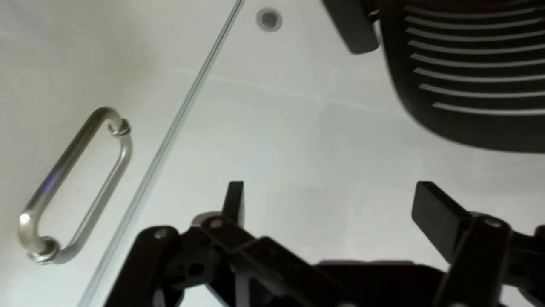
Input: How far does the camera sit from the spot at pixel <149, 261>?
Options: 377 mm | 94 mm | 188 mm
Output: 94 mm
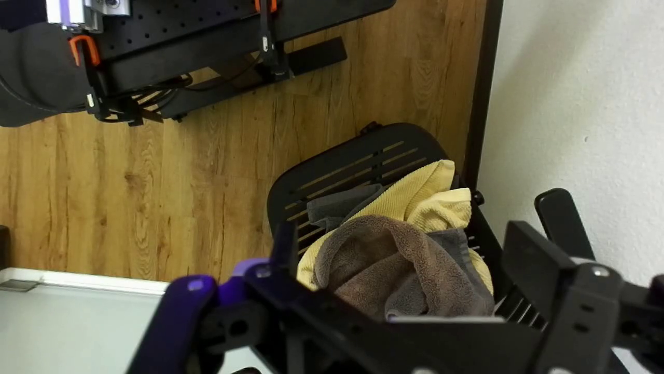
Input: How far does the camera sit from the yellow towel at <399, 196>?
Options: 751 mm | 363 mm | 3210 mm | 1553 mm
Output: 751 mm
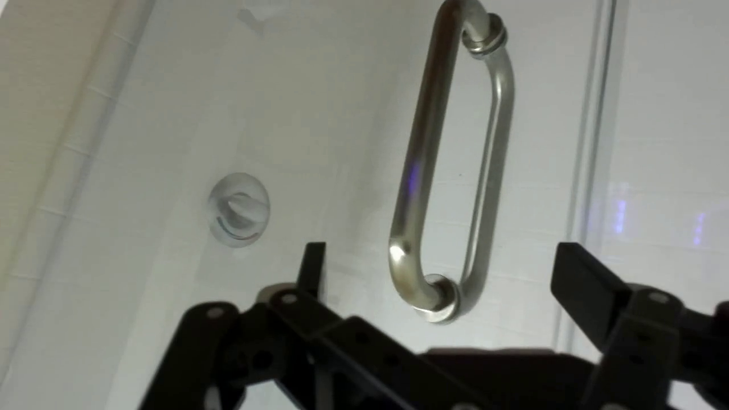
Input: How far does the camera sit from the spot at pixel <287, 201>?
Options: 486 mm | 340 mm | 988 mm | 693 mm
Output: 988 mm
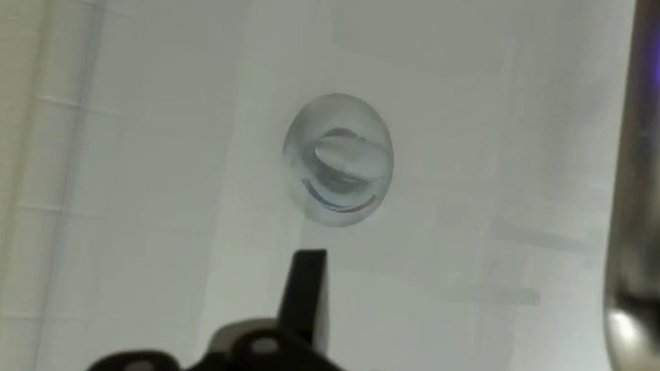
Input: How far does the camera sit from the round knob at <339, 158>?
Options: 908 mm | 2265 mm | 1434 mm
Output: 908 mm
